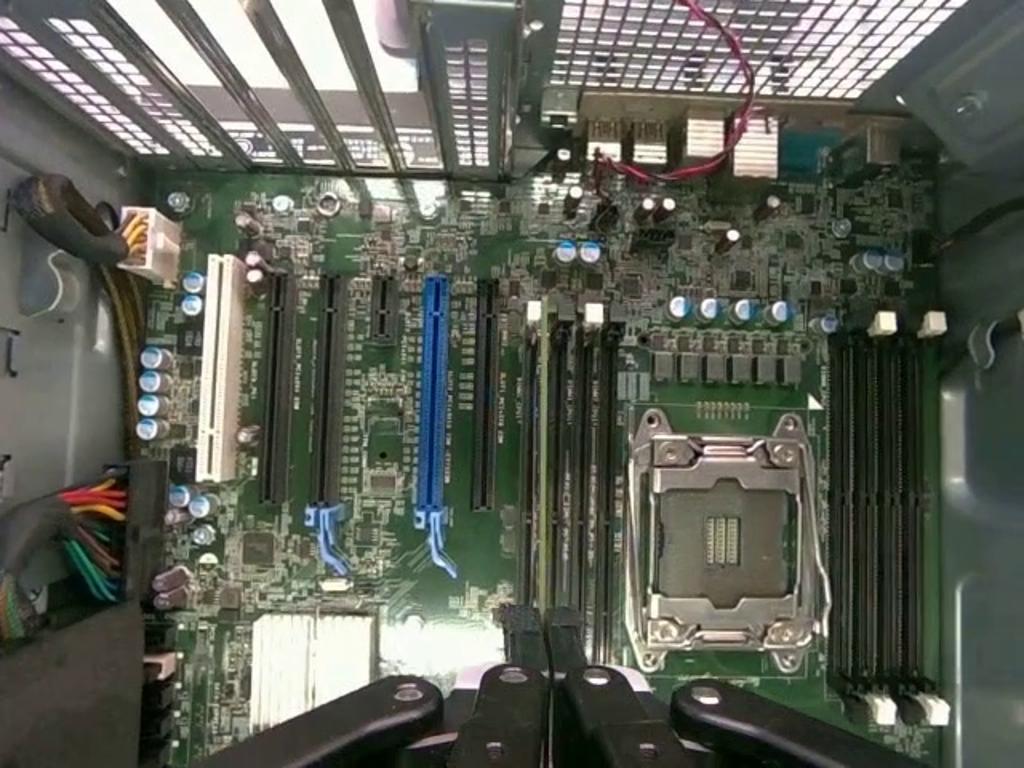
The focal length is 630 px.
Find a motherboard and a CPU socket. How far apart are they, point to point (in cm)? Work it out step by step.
Motherboard: at (442, 404), depth ≈ 24.7 cm
CPU socket: at (727, 575), depth ≈ 24.8 cm
Gap across the image ≈ 13.1 cm
Depth gap = 24.8 - 24.7 = 0.1 cm
Distance = sqrt(gap across the image^2 + depth gap^2) = sqrt(13.1^2 + 0.1^2) = 13.1 cm
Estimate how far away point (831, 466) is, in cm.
25.4
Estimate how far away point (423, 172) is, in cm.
25.2
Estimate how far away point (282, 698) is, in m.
0.234
